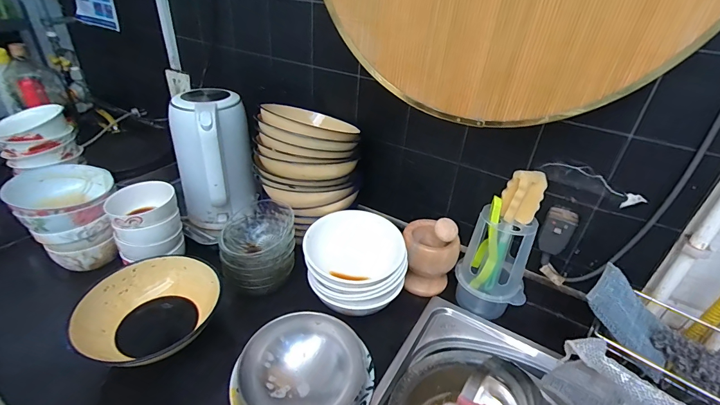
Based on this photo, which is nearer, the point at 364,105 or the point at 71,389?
the point at 71,389

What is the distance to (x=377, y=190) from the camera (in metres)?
0.695

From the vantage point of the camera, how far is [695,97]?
0.439 meters

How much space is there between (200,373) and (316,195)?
1.076ft

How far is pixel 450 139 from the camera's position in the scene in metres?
0.629

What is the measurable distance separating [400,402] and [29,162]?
0.728 m

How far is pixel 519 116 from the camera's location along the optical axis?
0.451 m

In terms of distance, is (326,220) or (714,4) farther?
(326,220)

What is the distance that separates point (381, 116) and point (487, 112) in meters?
0.217

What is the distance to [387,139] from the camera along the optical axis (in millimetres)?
654

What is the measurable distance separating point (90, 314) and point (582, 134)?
0.760 meters

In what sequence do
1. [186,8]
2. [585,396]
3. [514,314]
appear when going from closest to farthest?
[585,396]
[514,314]
[186,8]

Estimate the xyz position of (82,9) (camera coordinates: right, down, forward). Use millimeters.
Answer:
(-800, -557, 1041)

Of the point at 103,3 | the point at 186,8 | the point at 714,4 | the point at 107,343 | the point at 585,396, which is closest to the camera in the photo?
the point at 714,4

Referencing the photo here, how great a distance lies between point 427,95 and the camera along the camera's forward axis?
473 mm

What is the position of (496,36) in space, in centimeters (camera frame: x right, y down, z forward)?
(15.7, -19.0, 41.4)

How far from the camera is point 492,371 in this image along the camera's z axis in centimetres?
42.2

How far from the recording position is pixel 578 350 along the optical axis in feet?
1.367

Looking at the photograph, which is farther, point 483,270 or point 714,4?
point 483,270

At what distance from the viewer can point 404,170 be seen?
67.6 cm

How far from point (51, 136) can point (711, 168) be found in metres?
1.007

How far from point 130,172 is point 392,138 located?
24.75 inches

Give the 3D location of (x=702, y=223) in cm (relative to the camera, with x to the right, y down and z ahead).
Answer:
(45.2, 2.8, 47.6)
